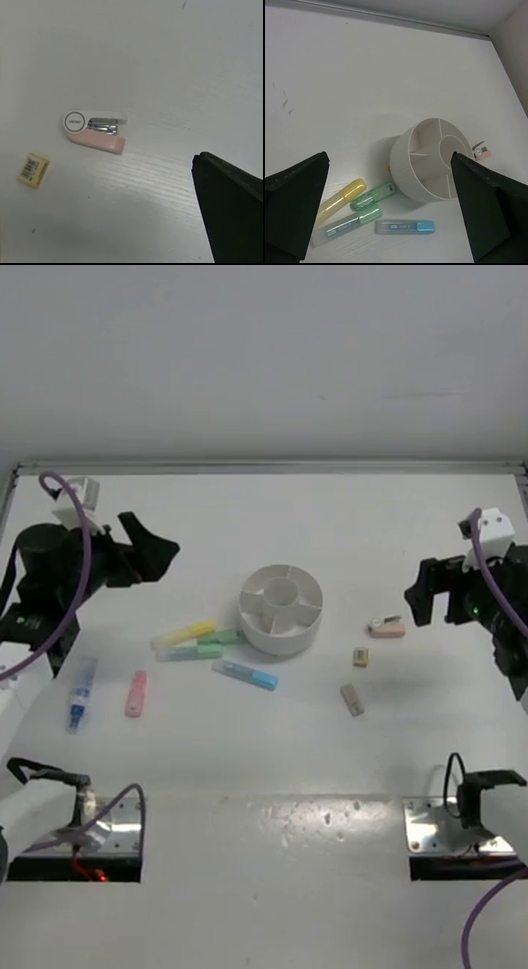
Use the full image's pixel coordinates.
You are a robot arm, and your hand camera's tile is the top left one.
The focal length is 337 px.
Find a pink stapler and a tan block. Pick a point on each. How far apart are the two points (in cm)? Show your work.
Pink stapler: at (94, 129), depth ≈ 34.5 cm
Tan block: at (32, 168), depth ≈ 34.9 cm
Offset across the image ≈ 7.6 cm
Depth offset = 34.9 − 34.5 = 0.4 cm
Straight-line distance = √(offset across the image² + depth offset²) = √(7.6² + 0.4²) = 7.6 cm
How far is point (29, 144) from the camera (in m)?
0.368
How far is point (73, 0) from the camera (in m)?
0.407
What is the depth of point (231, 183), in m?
0.108
